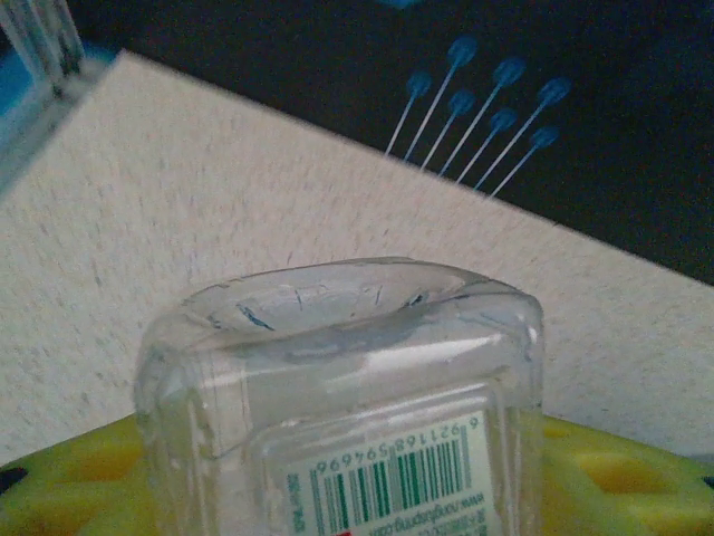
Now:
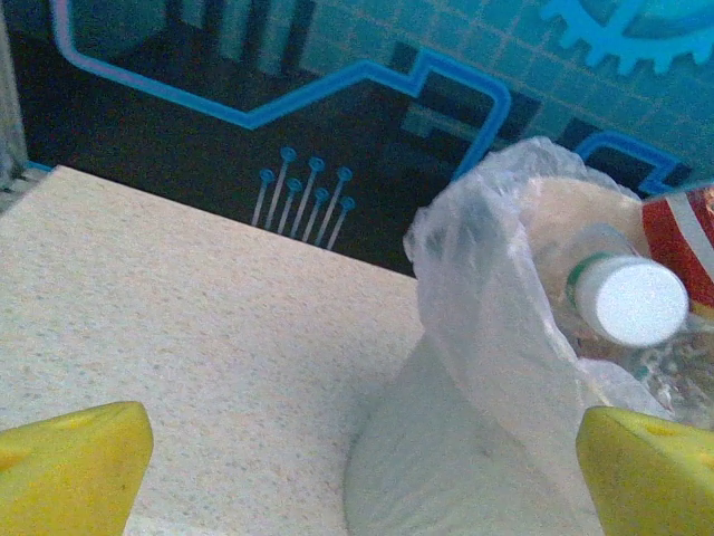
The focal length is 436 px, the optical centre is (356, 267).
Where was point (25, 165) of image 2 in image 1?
[78, 48]
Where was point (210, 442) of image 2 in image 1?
hidden
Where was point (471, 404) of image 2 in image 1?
out of view
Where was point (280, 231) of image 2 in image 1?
[424, 166]
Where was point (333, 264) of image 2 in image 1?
[497, 221]
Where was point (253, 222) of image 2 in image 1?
[387, 151]
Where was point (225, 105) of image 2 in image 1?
out of view
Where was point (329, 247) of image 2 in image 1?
[494, 193]
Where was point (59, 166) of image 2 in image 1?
[123, 53]
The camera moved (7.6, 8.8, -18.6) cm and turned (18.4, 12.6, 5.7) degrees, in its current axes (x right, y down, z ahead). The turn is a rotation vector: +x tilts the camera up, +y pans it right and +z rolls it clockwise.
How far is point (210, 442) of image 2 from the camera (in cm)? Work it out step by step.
In image 1: hidden, so can't triangulate
Estimated depth ~ 38.8 cm
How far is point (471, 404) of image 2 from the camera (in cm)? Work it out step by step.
In image 1: out of view, so can't triangulate
Estimated depth ~ 22.2 cm
